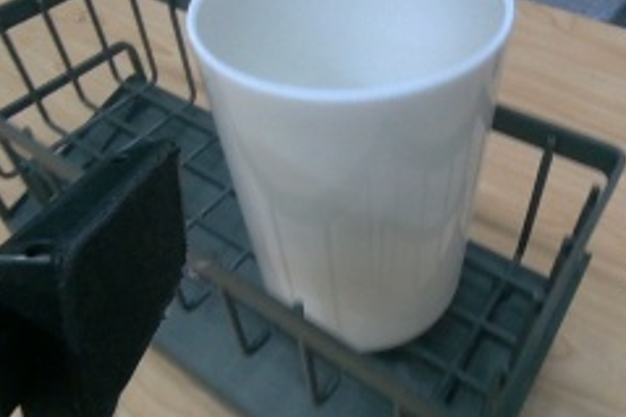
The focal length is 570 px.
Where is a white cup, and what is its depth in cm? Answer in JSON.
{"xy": [352, 22], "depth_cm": 16.3}
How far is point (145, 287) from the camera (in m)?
0.08
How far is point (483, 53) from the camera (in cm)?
10.7
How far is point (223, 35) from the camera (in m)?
0.14
